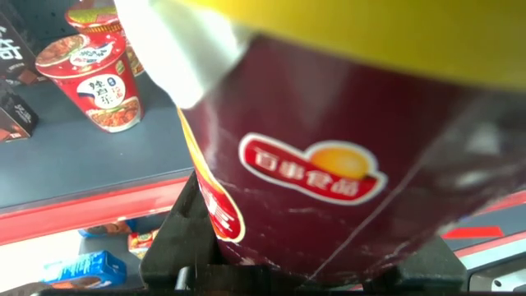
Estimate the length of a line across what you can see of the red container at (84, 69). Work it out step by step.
Real size ~ 11.2 cm
Opposite edges: (76, 35), (99, 127)
Size in the image = sqrt((99 - 76)**2 + (127 - 35)**2) = 95 px
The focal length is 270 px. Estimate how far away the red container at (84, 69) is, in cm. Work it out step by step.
Depth = focal length * real size / size in the image = 270 * 11.2 / 95 = 31.8 cm
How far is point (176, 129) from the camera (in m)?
0.373
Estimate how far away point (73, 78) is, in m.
0.285
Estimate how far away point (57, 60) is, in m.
0.300
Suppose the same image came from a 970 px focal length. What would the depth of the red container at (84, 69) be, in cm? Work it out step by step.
Depth = focal length * real size / size in the image = 970 * 11.2 / 95 = 114.4 cm
